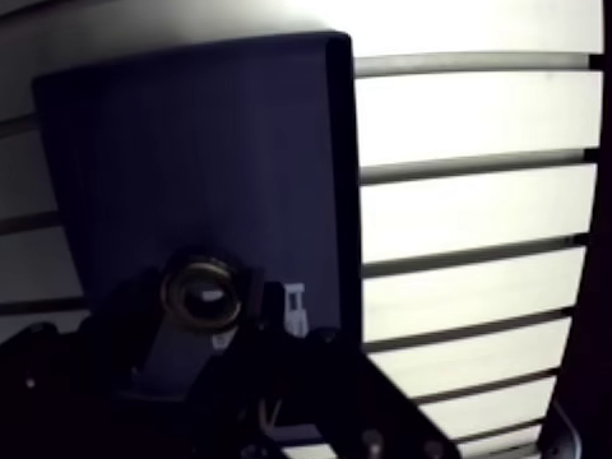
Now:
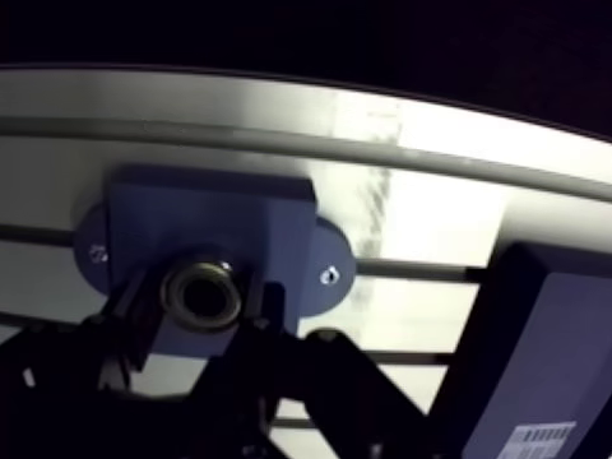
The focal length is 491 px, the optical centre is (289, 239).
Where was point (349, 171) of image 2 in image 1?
out of view
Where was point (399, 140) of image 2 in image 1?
out of view
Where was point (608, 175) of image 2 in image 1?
out of view
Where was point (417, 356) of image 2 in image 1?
[47, 223]
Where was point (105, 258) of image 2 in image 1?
out of view
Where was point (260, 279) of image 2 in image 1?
moved
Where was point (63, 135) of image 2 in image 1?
out of view
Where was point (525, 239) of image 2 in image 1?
[71, 67]
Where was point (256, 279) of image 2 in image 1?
moved
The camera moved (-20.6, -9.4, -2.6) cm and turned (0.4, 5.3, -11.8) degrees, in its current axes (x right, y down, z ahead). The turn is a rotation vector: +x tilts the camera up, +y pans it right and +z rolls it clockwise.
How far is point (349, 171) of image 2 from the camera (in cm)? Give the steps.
In image 1: out of view, so can't triangulate
Depth by eye ≈ 19.2 cm
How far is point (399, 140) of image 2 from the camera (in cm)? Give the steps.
In image 1: out of view, so can't triangulate
Depth by eye ≈ 18.7 cm
